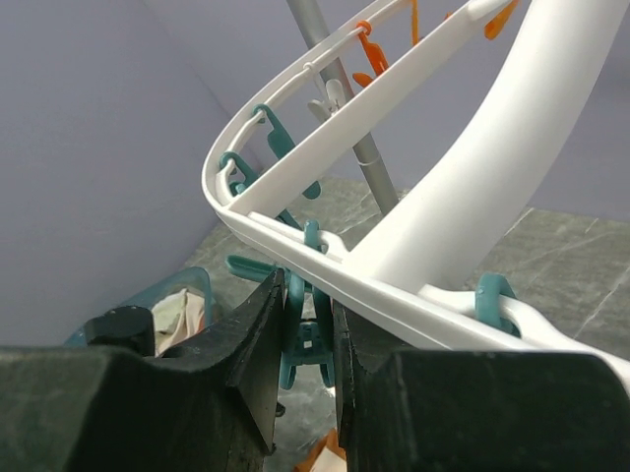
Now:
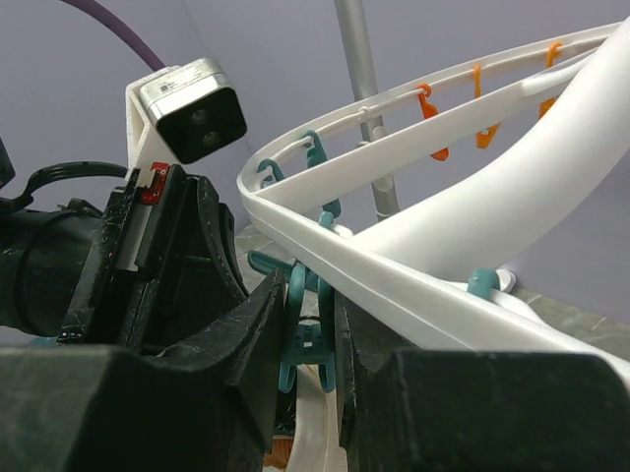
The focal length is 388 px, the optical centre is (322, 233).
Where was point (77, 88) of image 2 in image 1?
[39, 90]
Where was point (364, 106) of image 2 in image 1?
[308, 62]
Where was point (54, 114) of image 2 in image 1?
[25, 122]
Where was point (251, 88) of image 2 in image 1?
[213, 54]
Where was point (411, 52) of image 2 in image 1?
out of view
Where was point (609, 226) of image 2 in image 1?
[589, 129]
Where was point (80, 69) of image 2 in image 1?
[36, 70]
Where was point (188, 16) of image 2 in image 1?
out of view
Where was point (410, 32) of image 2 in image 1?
out of view
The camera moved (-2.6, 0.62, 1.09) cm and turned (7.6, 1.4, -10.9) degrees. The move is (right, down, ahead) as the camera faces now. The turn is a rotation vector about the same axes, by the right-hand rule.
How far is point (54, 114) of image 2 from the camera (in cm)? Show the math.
Match in image 1: (25, 122)
Lens distortion: small
Without the rotation = (25, 122) rotated by (-7.6, -1.4, 10.9) degrees = (43, 121)
Parallax in x = 43 - 54 = -11 px
Pixels from centre = 43 - 322 = -279 px
Depth = (focal length * move right - pixels from centre * move ahead) / parallax = (388 * (-2.6) - (-279) * 1.09) / (-11) = (-1008.8 - (-304.11)) / (-11) = -704.69 / (-11) = 64.1 cm
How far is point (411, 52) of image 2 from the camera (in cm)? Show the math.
Match in image 1: out of view, so can't triangulate
Depth ~ 47.6 cm
